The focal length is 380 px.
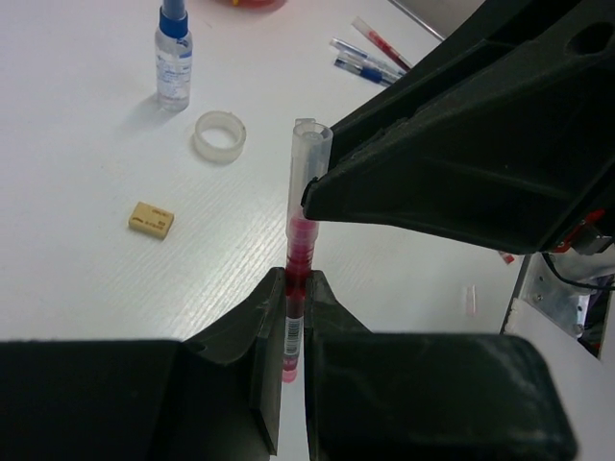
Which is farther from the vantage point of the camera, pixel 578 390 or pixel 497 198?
pixel 578 390

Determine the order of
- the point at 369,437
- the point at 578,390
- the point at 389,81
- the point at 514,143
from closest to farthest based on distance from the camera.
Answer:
the point at 369,437, the point at 514,143, the point at 578,390, the point at 389,81

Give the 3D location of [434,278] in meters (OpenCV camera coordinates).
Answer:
(0.136, 0.047, 0.410)

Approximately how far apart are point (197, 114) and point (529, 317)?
432 millimetres

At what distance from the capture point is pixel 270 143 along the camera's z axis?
408 millimetres

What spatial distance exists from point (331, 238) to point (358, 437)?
35.7cm

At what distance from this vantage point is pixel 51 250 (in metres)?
0.302

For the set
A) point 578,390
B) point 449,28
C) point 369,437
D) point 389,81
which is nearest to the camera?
point 369,437

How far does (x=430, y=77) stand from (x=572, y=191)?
0.172 ft

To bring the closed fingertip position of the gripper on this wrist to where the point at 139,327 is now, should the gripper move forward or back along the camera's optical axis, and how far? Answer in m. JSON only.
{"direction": "forward", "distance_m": 0.151}

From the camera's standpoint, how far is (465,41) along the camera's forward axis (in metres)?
0.108

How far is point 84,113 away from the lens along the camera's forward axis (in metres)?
0.354

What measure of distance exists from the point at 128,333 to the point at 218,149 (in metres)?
0.185

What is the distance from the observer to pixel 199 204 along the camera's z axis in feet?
1.168

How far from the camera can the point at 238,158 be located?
38.9 cm

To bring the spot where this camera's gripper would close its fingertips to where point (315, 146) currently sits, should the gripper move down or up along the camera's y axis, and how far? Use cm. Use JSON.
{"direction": "up", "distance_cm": 4.1}

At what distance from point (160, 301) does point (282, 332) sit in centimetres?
22.4

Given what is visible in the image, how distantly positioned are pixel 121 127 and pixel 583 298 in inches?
21.97

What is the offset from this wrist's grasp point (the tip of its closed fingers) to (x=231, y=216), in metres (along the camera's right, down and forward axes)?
(-0.070, -0.034, 0.212)

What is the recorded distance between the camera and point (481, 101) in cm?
9.3

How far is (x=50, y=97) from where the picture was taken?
0.350 m

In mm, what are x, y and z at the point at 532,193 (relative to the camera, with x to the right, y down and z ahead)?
(69, -13, 116)

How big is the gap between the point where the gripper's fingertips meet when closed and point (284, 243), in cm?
22.0

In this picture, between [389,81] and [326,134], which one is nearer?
[326,134]

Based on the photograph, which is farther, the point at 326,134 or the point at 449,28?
the point at 449,28

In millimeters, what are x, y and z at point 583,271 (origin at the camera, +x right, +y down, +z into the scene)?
(322, 42, 436)

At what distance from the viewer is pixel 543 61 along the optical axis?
0.291ft
